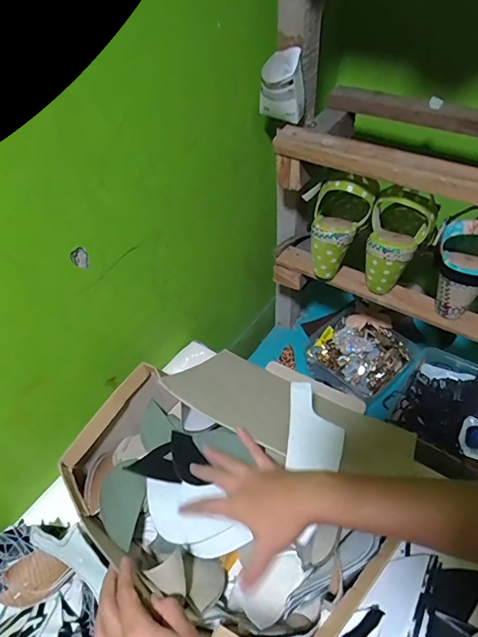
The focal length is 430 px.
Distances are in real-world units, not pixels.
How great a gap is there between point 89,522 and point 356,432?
1.193 ft

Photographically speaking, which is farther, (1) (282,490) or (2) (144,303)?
(2) (144,303)

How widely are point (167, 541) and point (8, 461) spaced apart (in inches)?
7.80

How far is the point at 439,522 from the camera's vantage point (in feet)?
1.158

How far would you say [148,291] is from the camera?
1.920ft

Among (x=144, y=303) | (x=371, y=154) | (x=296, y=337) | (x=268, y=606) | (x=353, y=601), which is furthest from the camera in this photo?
(x=296, y=337)

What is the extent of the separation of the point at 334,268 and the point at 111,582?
469 mm

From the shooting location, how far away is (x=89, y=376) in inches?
21.79

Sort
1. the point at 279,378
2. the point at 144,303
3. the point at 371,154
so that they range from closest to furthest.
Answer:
the point at 371,154, the point at 144,303, the point at 279,378

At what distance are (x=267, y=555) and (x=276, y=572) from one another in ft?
0.291

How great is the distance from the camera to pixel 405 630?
44.0 cm

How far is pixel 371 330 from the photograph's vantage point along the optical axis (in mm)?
830

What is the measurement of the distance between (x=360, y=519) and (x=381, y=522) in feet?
0.058

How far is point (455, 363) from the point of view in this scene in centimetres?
77.3

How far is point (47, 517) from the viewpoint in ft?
1.780

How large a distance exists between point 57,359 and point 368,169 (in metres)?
0.431

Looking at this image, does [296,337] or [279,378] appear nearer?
[279,378]

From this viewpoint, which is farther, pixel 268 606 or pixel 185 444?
pixel 185 444

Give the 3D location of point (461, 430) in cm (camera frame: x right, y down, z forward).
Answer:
(35.0, 17.6, 67.1)

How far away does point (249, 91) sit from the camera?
0.597 meters

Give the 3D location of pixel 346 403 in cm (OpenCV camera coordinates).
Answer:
(16.1, 12.7, 63.8)

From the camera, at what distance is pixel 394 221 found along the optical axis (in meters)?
0.725

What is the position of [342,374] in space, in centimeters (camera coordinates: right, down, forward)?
(18.4, 10.0, 75.8)
